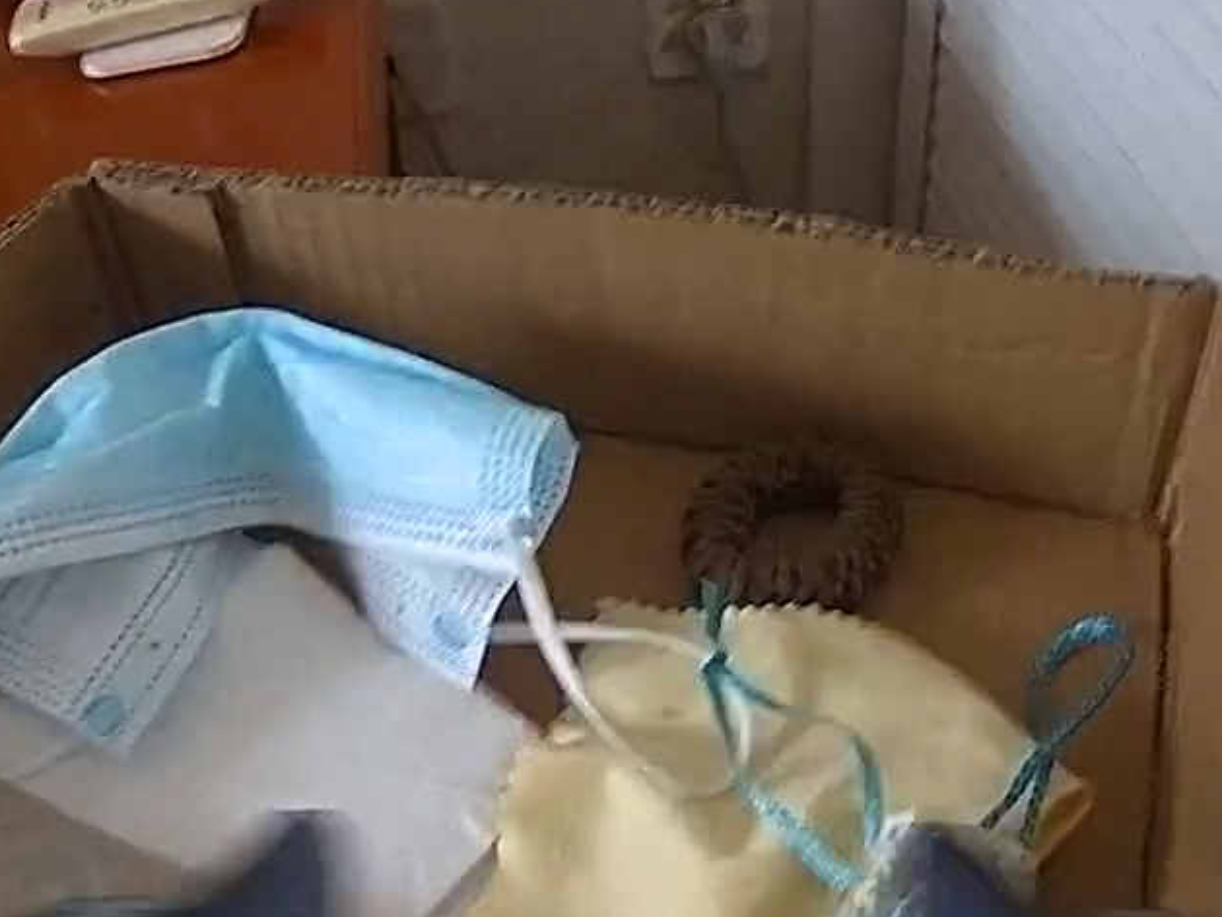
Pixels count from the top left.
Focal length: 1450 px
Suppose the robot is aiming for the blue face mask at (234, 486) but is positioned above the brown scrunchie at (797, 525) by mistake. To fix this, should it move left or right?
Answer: left
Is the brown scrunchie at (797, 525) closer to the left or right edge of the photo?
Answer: right
